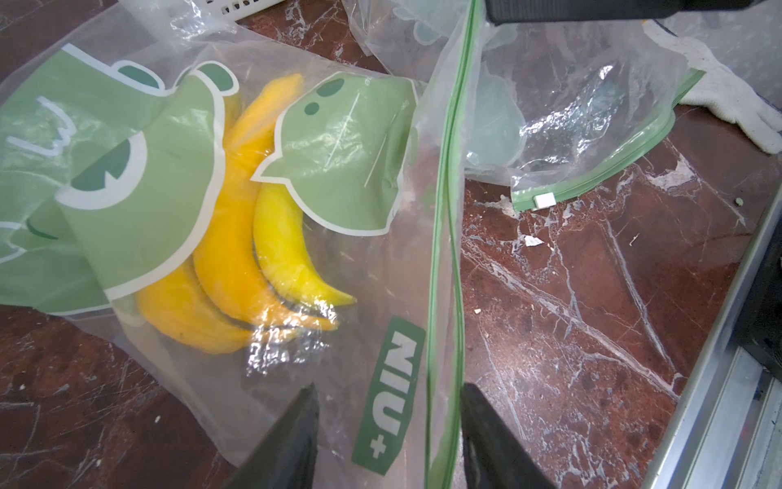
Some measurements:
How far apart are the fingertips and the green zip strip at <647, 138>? approximately 0.223 m
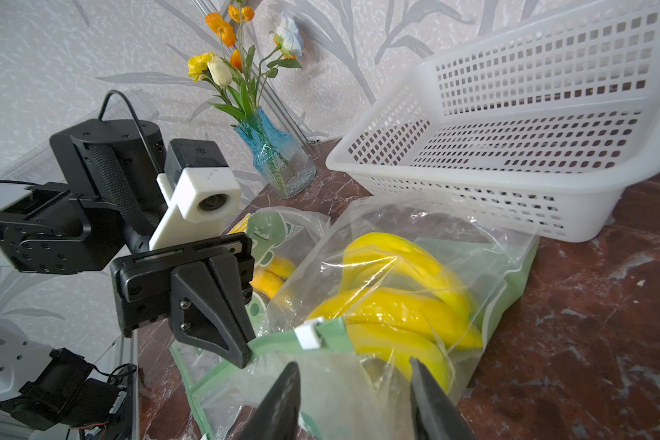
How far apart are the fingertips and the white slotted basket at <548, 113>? approximately 0.406 m
